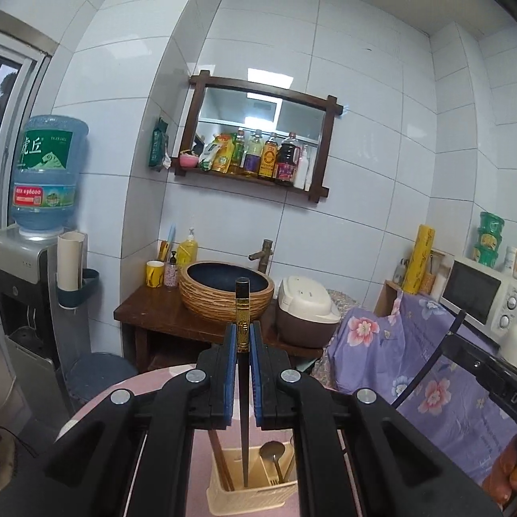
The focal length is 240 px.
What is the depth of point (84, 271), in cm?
76.7
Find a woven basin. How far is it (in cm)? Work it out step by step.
Location: (203, 297)
Endpoints: (179, 287), (272, 297)
Span in pixels = sqrt((272 - 179)**2 + (297 - 287)**2) = 94 px
Real span ~ 34.6 cm
Depth = focal length * real span / span in pixels = 240 * 34.6 / 94 = 88.3 cm
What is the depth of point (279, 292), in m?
0.893
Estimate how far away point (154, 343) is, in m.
0.933
